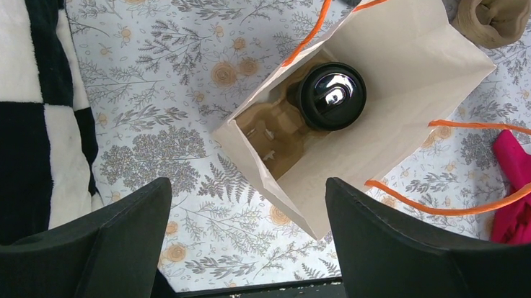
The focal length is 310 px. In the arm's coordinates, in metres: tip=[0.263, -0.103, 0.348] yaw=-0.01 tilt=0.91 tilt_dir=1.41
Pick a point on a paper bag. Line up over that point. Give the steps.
Paper bag: pixel (422, 67)
Spot straight below the gripper: (211, 157)
Offset right in the image ≈ 0.189 m
Offset up in the image ≈ 0.094 m
Image right, in the arm's axes = (cos(yaw), sin(yaw)) = (cos(-0.01), sin(-0.01)) = (1.000, -0.010)
Image up, in the arm's axes = (-sin(yaw), cos(yaw)) = (0.010, 1.000)
Move = offset right × image right + offset up × image up = 0.189 × (1.000, -0.010) + 0.094 × (0.010, 1.000) = (0.190, 0.092) m
New position = tip + move = (0.263, -0.103) + (0.190, 0.092) = (0.453, -0.011) m
Length of the move = √(0.190² + 0.092²) = 0.211 m
Already lined up (within 0.02 m)? 0.211 ≥ 0.02, so no
